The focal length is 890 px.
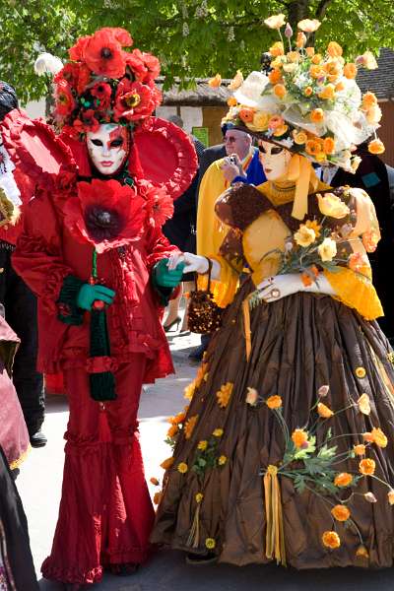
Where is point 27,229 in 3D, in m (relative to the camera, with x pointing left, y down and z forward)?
(0.63, -0.25, 3.30)

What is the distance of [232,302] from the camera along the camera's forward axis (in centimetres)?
356

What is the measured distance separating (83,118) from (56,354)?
872mm

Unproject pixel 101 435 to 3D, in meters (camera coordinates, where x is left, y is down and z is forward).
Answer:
(0.36, 0.53, 3.36)

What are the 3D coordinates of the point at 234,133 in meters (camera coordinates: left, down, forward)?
(-0.25, -1.06, 5.84)

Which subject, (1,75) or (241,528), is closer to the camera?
(241,528)

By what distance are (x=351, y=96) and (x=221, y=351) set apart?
3.58 feet

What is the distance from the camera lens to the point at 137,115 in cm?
333

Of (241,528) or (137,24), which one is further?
(137,24)

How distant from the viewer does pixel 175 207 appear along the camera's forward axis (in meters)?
7.32

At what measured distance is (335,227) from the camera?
11.1 ft

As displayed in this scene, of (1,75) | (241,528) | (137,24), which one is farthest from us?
(1,75)

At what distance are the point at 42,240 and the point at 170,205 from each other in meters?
0.55

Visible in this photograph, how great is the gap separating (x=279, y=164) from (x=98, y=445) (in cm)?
128

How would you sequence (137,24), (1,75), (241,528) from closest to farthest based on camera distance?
(241,528) < (137,24) < (1,75)

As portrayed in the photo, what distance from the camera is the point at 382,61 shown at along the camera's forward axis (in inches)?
928

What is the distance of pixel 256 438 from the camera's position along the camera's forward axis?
3268 millimetres

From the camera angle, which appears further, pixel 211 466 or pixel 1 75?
pixel 1 75

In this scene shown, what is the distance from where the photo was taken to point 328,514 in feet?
10.4

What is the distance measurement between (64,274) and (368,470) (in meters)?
1.30

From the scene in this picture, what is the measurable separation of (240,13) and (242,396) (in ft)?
23.7

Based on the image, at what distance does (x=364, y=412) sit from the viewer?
128 inches

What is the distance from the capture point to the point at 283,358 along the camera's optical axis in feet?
10.9
